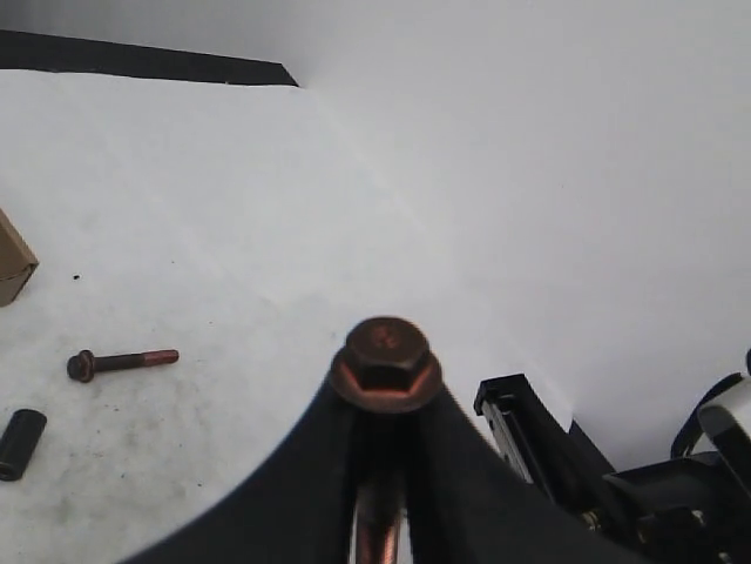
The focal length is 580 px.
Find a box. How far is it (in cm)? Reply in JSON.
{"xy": [19, 263], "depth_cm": 35.7}
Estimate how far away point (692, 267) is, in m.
0.646
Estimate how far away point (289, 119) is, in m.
0.779
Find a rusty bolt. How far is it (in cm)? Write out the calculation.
Position in the image: (384, 370)
Edges: (332, 364), (438, 364)
Size in pixels = 438 − 332 = 106 px
Actual size ≈ 1.9 cm
Distance from the camera = focal length × actual size / size in pixels = 580 × 1.9 / 106 = 10.4 cm
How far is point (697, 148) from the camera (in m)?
0.616
